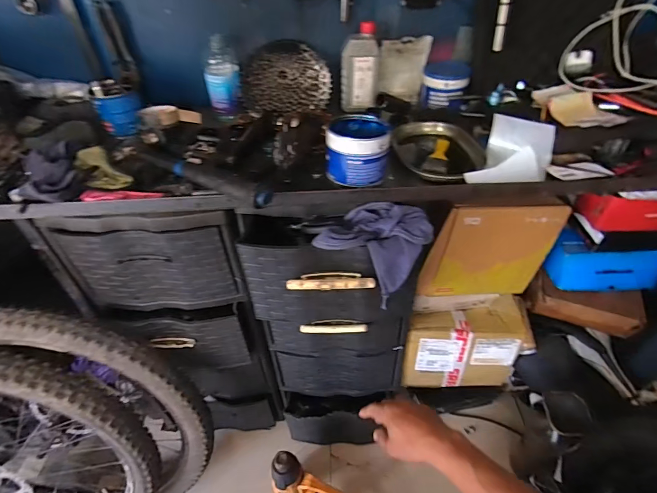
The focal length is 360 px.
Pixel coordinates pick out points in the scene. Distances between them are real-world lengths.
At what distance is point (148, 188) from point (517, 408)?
1.23m

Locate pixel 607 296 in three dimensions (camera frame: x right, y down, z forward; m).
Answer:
(0.667, 0.118, 0.869)

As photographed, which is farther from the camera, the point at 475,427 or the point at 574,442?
the point at 475,427

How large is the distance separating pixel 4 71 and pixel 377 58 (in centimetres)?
78.2

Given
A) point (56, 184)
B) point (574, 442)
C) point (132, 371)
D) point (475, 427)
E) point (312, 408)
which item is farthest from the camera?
point (475, 427)

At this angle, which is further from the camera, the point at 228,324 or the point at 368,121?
the point at 228,324

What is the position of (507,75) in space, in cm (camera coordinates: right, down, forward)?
(40.4, -38.7, 82.2)

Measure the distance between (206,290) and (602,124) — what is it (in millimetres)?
790

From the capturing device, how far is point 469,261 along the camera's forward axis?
802 millimetres

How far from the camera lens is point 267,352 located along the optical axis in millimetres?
913

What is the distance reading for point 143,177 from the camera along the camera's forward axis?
63.4 cm

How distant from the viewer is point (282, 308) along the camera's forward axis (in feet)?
2.21

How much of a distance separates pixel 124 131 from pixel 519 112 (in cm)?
83.0

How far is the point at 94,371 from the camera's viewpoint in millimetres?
1065

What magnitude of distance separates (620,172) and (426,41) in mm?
456

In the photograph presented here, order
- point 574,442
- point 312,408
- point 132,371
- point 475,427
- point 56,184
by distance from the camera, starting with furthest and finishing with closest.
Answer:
point 475,427 → point 312,408 → point 574,442 → point 132,371 → point 56,184

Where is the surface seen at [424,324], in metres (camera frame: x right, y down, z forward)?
(0.236, 0.190, 0.895)

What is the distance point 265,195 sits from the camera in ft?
1.71

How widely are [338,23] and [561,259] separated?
742 millimetres

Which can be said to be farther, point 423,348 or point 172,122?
point 423,348

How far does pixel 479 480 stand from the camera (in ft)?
1.42

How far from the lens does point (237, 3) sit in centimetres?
74.7

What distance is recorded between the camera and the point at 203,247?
25.84 inches
